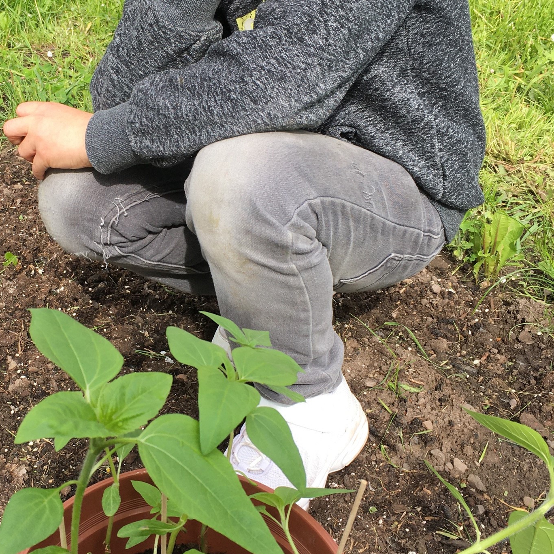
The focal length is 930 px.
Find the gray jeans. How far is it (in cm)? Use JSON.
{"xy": [258, 231], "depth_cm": 80.2}
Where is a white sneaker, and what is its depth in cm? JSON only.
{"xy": [311, 433], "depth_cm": 87.8}
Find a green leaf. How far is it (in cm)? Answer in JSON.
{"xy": [203, 486], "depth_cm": 49.8}
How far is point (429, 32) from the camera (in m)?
0.802
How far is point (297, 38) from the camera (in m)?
0.790
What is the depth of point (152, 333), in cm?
106.9
